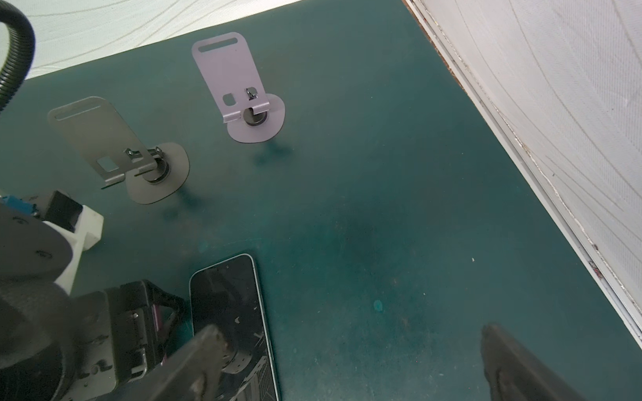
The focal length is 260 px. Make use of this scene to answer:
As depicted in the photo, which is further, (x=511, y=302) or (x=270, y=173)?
(x=270, y=173)

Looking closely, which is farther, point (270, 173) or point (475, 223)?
point (270, 173)

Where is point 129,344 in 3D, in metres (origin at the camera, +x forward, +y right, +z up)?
(0.218, -0.140, -0.099)

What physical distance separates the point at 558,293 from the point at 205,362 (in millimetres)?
313

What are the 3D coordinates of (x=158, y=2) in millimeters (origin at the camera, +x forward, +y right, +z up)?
(463, -268, 310)

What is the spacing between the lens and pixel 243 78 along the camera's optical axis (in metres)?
0.317

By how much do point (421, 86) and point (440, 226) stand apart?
7.83 inches

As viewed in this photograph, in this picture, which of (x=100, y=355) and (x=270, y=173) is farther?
(x=270, y=173)

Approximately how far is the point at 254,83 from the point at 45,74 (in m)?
0.428

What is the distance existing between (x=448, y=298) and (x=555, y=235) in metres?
0.135

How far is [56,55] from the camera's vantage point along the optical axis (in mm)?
499

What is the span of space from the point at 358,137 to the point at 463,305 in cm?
22.2

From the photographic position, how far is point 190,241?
1.095ft

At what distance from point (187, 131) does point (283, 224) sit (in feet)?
0.677

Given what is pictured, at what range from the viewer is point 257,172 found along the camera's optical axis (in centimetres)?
35.4

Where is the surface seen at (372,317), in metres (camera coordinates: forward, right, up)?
(0.266, 0.053, -0.110)

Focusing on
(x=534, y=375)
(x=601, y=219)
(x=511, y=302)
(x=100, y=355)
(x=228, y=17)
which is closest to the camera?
(x=534, y=375)

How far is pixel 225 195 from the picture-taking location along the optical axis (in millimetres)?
349

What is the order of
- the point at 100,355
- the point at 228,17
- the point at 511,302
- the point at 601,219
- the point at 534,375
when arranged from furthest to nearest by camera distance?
the point at 228,17 > the point at 601,219 > the point at 511,302 > the point at 100,355 > the point at 534,375

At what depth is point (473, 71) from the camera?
1.361ft

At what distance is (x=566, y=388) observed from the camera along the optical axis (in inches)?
2.36

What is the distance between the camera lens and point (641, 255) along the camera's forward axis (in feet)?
0.777

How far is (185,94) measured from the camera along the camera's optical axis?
43.0cm
